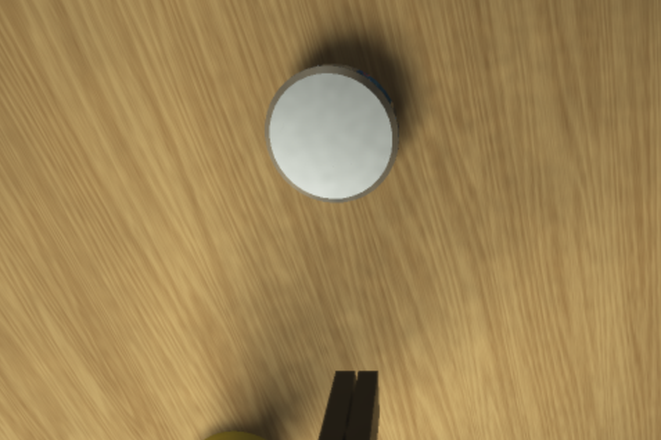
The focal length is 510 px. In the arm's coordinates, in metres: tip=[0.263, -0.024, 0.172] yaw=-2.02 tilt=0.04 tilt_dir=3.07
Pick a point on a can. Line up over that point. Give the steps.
Can: pixel (333, 133)
Spot straight below the gripper: (387, 175)
Error right in the image ≈ -0.032 m
Error up in the image ≈ 0.034 m
Image right, in the arm's axes = (cos(yaw), sin(yaw)) = (cos(-2.02), sin(-2.02)) = (-0.434, -0.901)
Image up, in the arm's axes = (-sin(yaw), cos(yaw)) = (0.901, -0.434)
Move = error right × image right + error up × image up = -0.032 × (-0.434, -0.901) + 0.034 × (0.901, -0.434) = (0.045, 0.014) m
New position = tip + move = (0.263, -0.024) + (0.045, 0.014) = (0.308, -0.010) m
Distance to move = √(0.045² + 0.014²) = 0.047 m
Lined up before moving (within 0.02 m)? 0.047 ≥ 0.02, so no
